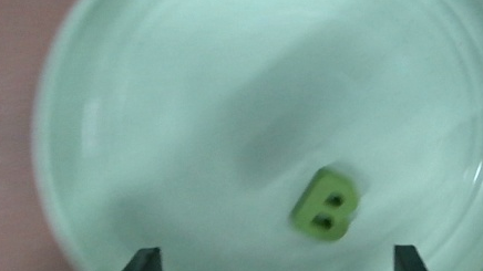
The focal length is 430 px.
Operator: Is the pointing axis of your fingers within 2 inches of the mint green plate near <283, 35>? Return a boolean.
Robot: false
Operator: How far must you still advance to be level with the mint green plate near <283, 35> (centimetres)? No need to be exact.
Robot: 2 centimetres
